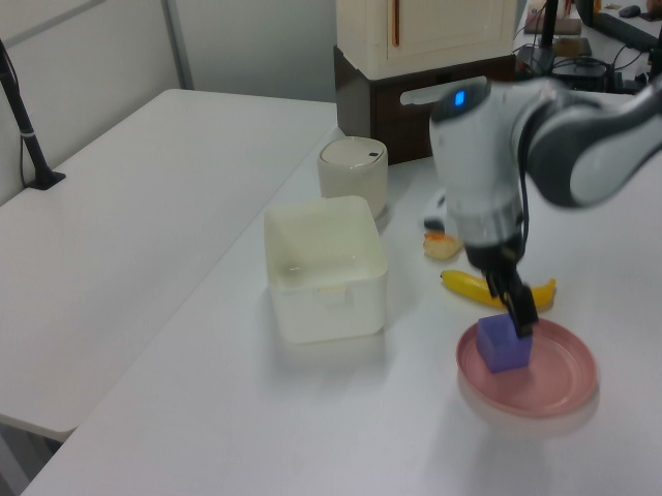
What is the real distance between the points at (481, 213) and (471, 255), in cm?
8.5
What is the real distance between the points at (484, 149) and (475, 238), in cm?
12.5
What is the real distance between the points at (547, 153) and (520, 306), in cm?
23.1
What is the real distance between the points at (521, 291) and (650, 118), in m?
0.257
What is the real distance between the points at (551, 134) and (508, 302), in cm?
26.1
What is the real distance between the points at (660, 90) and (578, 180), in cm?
11.9
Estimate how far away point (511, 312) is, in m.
0.827
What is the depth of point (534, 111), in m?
0.687
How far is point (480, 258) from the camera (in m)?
0.798
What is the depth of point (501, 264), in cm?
79.3
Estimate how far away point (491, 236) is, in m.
0.758
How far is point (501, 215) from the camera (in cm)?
74.1
